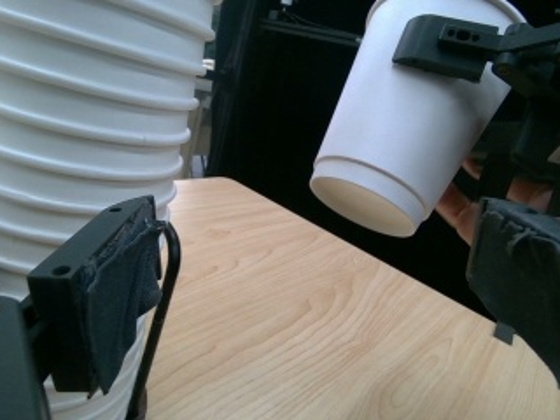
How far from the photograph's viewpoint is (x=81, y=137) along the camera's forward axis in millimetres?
128

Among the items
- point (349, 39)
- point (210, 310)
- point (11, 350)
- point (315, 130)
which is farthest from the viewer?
point (315, 130)

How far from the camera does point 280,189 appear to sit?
1568mm

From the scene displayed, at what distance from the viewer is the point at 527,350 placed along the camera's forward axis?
438 mm

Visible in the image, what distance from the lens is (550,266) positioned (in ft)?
0.25

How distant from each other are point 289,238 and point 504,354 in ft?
0.98

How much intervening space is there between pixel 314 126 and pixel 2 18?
1.37 metres

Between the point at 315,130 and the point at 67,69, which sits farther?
the point at 315,130

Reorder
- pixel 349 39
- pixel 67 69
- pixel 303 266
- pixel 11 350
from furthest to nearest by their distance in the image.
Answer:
1. pixel 349 39
2. pixel 303 266
3. pixel 67 69
4. pixel 11 350

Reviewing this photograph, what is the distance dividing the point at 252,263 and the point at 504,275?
38.7cm

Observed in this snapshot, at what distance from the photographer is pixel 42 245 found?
13.8cm

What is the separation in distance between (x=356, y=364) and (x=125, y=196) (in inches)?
10.68

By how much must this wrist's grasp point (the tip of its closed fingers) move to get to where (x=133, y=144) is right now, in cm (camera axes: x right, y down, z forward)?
(-6.2, -2.6, 2.7)

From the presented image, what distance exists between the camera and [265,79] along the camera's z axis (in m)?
1.59

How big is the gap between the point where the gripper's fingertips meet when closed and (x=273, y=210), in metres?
0.54

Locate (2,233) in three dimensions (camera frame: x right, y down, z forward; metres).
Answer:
(-0.100, 0.009, 0.135)

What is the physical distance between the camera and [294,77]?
4.897 feet

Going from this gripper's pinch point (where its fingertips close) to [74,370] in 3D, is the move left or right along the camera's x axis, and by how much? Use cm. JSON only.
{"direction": "left", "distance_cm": 4.7}

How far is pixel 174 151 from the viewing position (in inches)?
6.43

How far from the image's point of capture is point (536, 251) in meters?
0.08

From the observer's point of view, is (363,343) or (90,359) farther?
(363,343)

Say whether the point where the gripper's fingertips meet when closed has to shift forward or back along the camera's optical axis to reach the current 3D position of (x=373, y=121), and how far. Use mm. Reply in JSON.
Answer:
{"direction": "forward", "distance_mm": 64}

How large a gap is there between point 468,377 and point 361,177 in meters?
0.29

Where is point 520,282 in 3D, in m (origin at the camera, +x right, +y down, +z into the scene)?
(0.053, 0.016, 0.083)

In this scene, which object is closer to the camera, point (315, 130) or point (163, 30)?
point (163, 30)

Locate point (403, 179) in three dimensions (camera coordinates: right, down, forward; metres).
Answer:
(0.055, -0.014, 0.171)

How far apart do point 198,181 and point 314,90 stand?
2.919 feet
